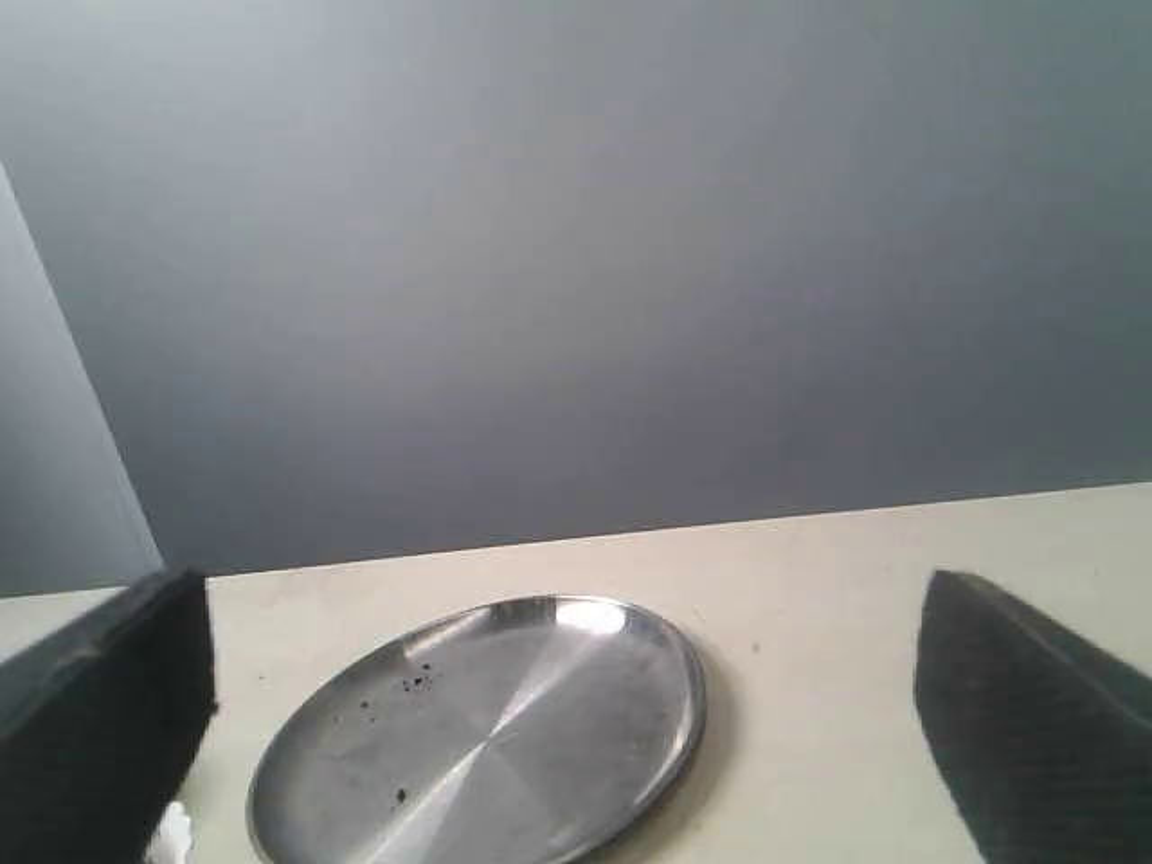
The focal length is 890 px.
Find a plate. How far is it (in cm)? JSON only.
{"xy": [477, 738], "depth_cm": 49.0}
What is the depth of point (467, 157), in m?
0.86
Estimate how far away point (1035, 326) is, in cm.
75.8
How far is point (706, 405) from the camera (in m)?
0.88
